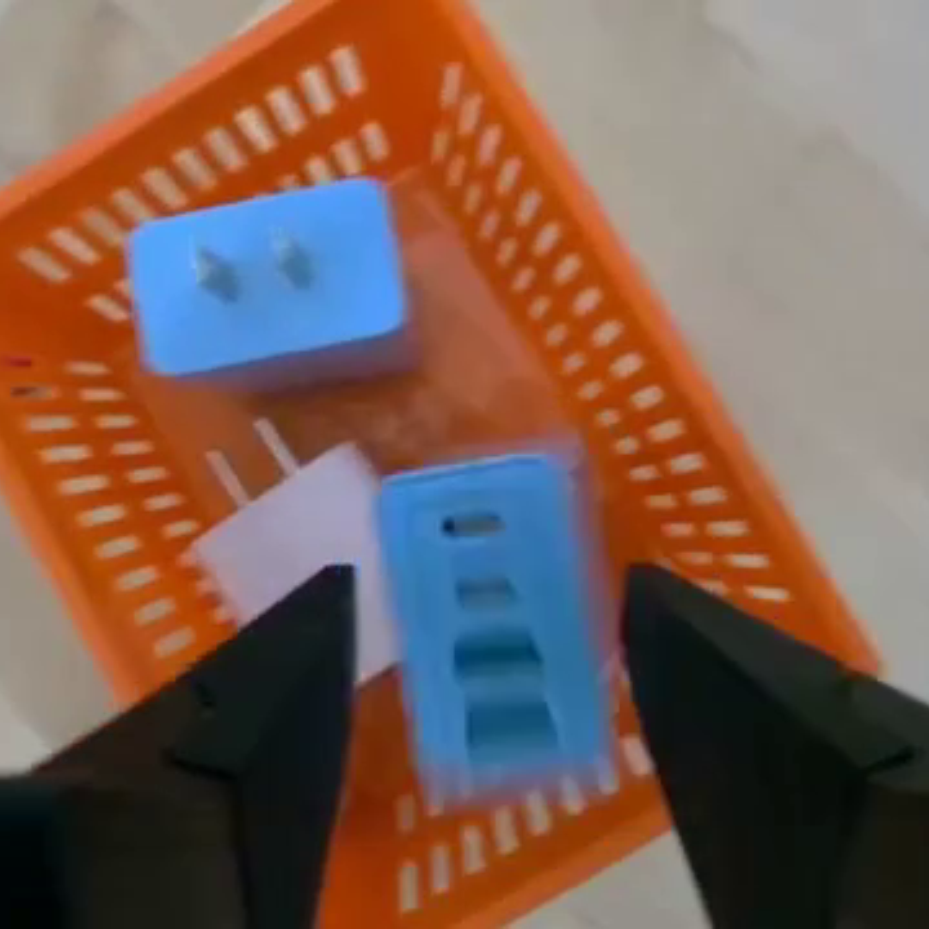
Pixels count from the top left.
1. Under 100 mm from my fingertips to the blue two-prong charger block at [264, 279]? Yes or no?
Yes.
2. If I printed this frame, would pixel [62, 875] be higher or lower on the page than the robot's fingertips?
Lower.
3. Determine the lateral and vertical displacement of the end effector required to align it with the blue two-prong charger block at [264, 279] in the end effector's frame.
37 mm left and 35 mm up.
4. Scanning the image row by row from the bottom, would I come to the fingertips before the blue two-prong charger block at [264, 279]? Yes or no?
Yes.
